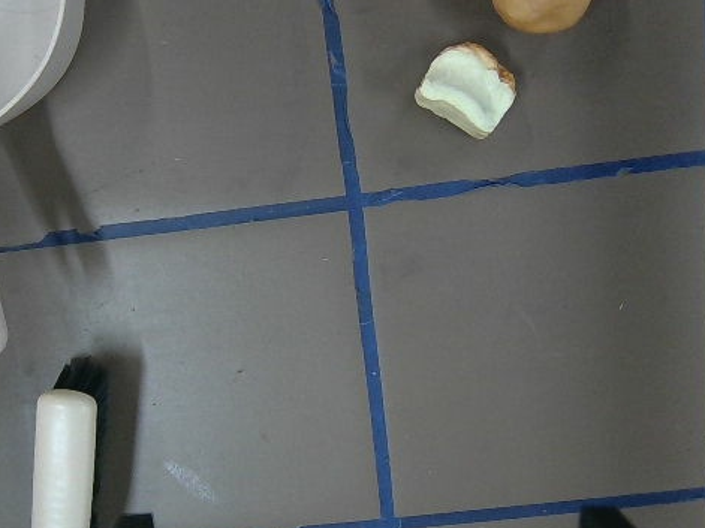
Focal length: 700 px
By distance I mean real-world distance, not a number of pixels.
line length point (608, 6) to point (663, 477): 325 mm
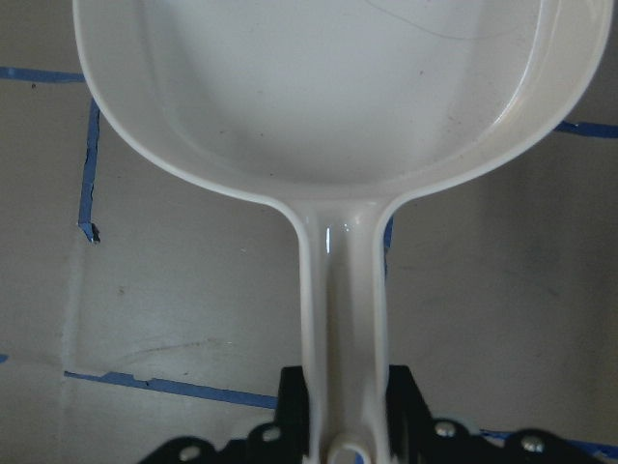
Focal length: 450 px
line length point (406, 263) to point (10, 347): 330 mm
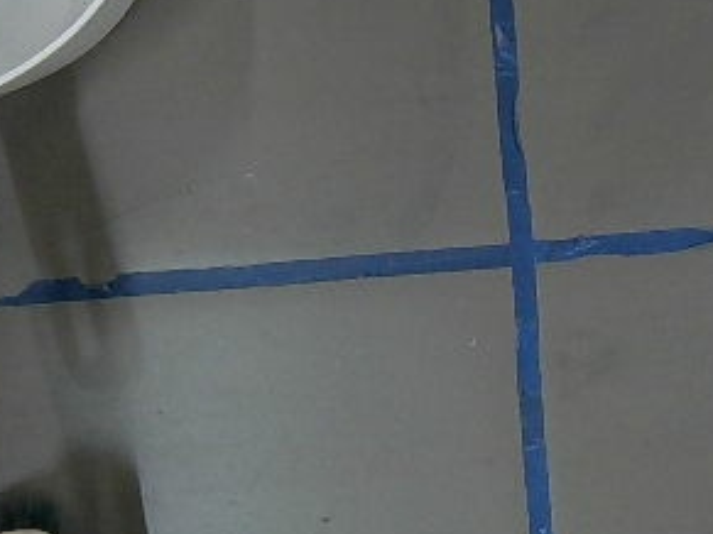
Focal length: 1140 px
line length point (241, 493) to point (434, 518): 85 mm
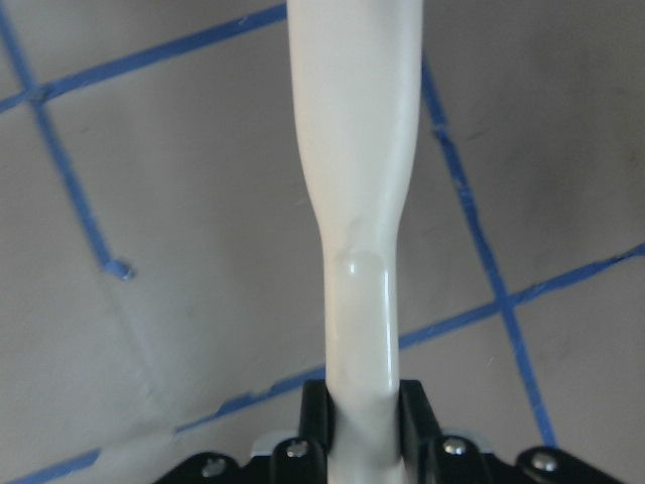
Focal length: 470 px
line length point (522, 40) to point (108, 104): 278 mm
